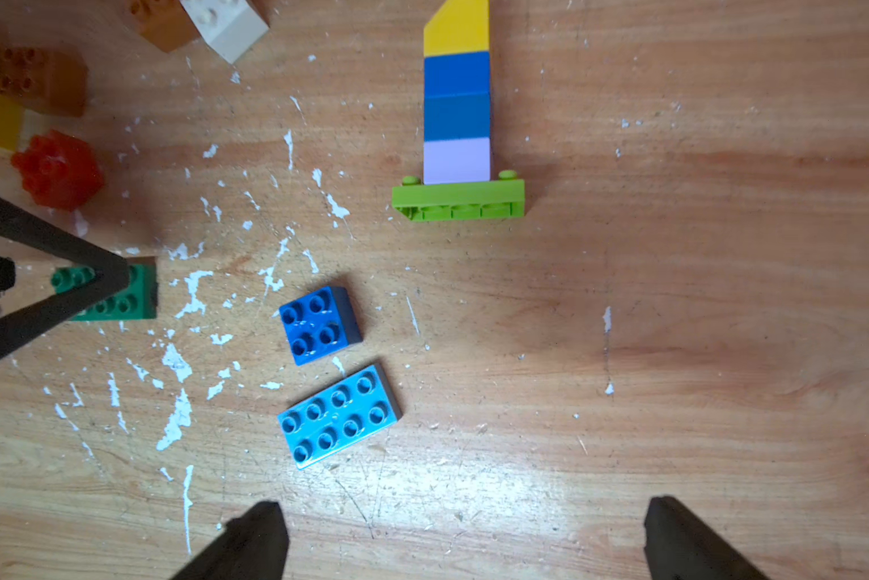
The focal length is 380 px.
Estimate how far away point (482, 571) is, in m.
0.21
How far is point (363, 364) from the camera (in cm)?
21.9
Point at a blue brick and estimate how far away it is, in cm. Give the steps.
Pixel: (346, 413)
Edge pixels: (287, 442), (390, 390)
Apparent size = √((390 - 287)² + (442 - 390)²) = 115 px
True size ≈ 6.6 cm
Distance = focal length · true size / apparent size = 380 · 6.6 / 115 = 21.8 cm
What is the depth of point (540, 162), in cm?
20.7
